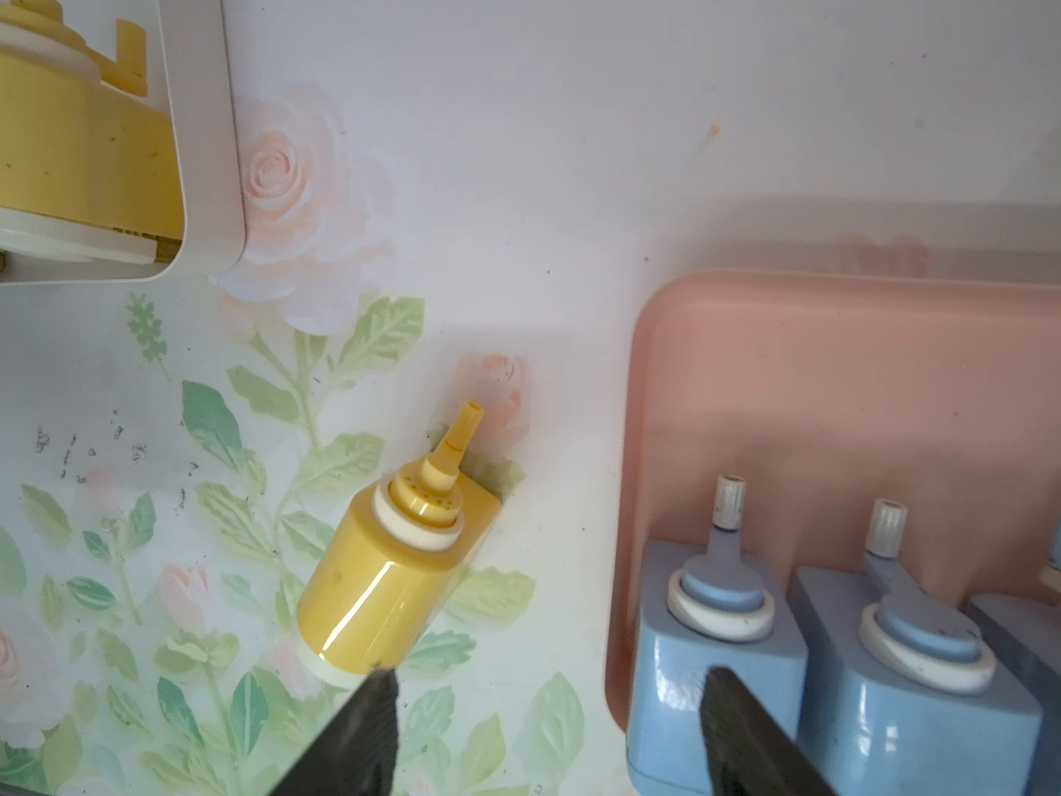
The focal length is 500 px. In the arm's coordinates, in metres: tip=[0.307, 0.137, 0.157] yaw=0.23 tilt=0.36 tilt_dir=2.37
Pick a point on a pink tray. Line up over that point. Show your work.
Pink tray: pixel (1002, 406)
Spot straight below the gripper: (614, 469)
Gap right in the image ≈ 0.155 m
Gap up in the image ≈ 0.034 m
Image right, in the arm's axes = (cos(yaw), sin(yaw)) = (cos(0.23), sin(0.23)) = (0.974, 0.228)
Image up, in the arm's axes = (-sin(yaw), cos(yaw)) = (-0.228, 0.974)
Move = gap right × image right + gap up × image up = 0.155 × (0.974, 0.228) + 0.034 × (-0.228, 0.974) = (0.143, 0.068) m
Target = tip + move = (0.307, 0.137) + (0.143, 0.068) = (0.450, 0.205) m
Length of the move = √(0.143² + 0.068²) = 0.158 m
Already lined up (within 0.02 m)? 0.158 ≥ 0.02, so no
